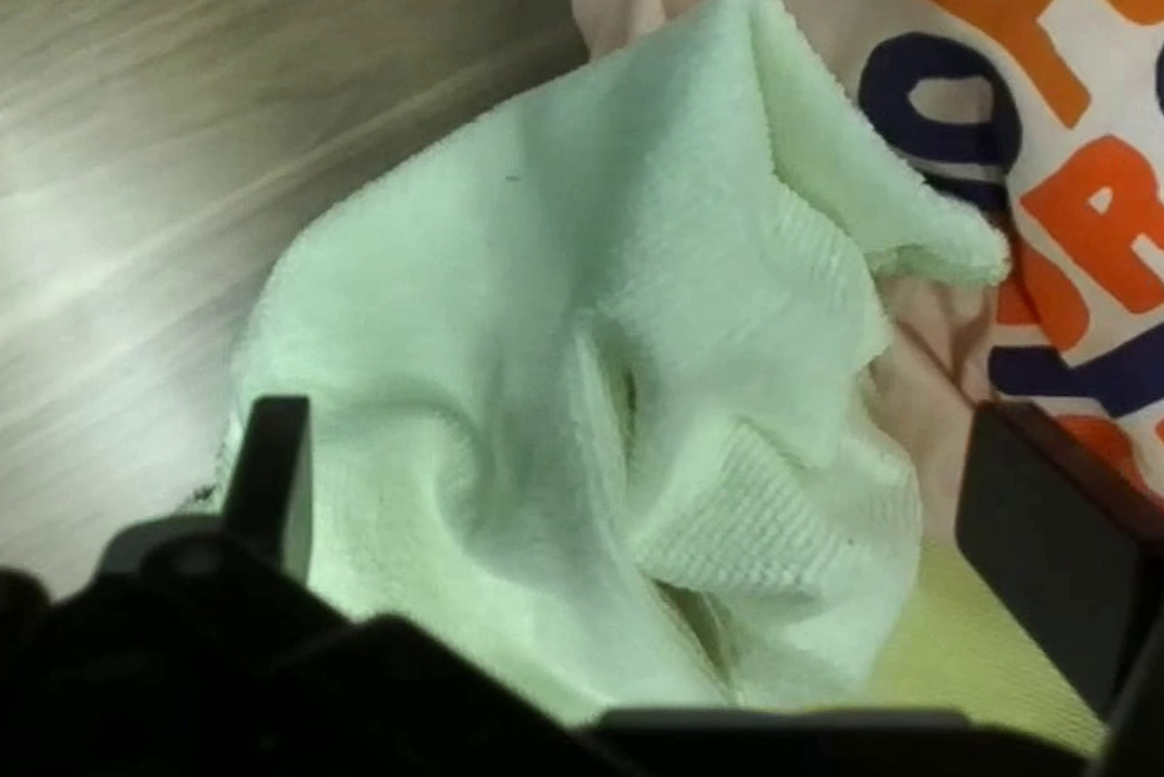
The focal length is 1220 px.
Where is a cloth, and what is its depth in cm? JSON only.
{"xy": [572, 321], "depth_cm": 21.5}
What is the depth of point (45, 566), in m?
0.308
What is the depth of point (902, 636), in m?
0.299
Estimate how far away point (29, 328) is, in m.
0.307
